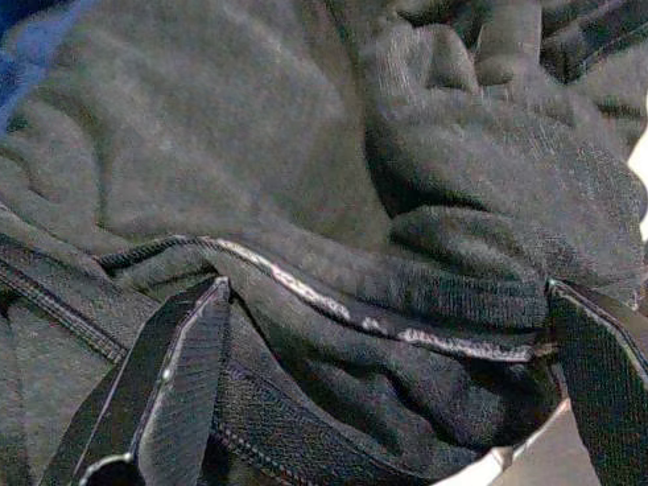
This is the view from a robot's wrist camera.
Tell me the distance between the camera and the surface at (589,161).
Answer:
12.0 cm
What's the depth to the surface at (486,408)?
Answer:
11.1 cm
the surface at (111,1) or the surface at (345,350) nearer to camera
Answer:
The surface at (345,350)
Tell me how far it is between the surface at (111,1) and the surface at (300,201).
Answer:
11.4 cm
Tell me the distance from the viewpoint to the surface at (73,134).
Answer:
15.9 cm
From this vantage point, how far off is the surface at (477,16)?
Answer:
16.5 cm
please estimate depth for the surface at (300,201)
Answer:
15.5 cm
